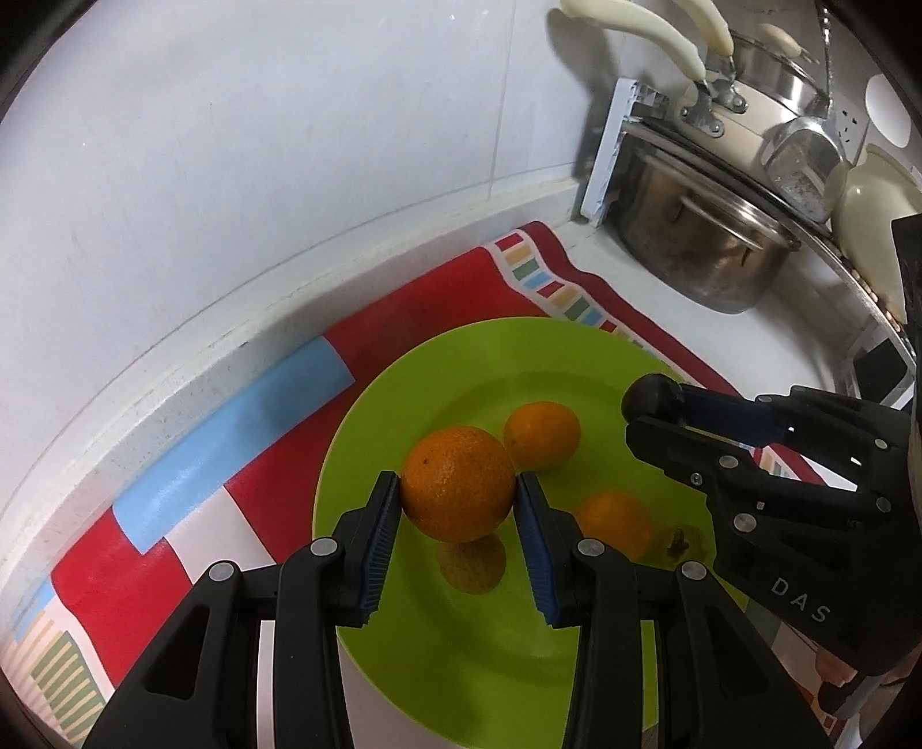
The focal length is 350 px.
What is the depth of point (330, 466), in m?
0.137
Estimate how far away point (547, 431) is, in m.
0.145
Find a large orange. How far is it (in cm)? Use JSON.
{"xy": [459, 477], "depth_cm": 10.2}
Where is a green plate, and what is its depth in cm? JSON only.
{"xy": [478, 669], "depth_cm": 10.3}
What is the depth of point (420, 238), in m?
0.197
